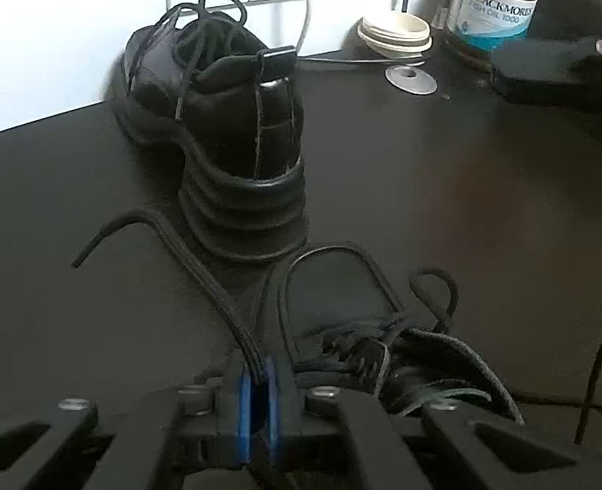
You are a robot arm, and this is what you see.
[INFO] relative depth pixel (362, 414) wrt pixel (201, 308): -24.5 centimeters
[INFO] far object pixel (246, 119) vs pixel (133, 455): Pixel (246, 119)
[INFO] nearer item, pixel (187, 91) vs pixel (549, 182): Pixel (187, 91)
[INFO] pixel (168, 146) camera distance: 42.8 centimeters
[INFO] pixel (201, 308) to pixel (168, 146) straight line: 15.5 centimeters
